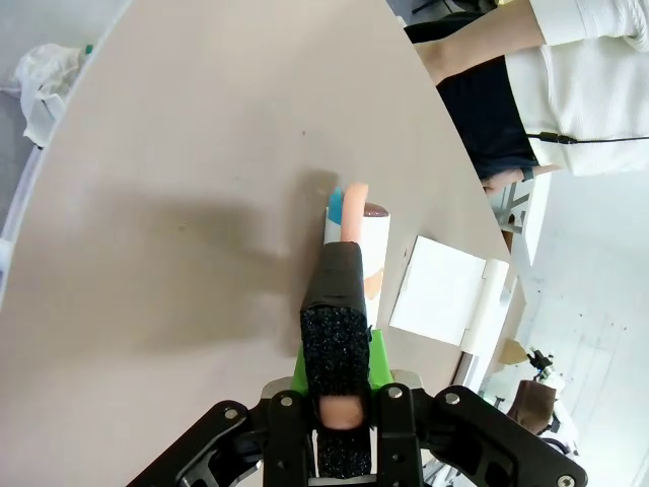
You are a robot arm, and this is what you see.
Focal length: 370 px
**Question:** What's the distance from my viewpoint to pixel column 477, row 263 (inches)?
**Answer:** 15.2 inches

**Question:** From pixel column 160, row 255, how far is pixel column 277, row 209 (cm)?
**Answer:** 7.8 centimetres

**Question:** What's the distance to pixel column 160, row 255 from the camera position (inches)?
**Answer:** 6.4 inches

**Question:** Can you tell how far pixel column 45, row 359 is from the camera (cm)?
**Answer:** 12.2 centimetres

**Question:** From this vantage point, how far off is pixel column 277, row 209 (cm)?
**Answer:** 21.6 centimetres

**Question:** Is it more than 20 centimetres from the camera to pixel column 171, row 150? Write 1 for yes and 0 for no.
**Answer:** 0

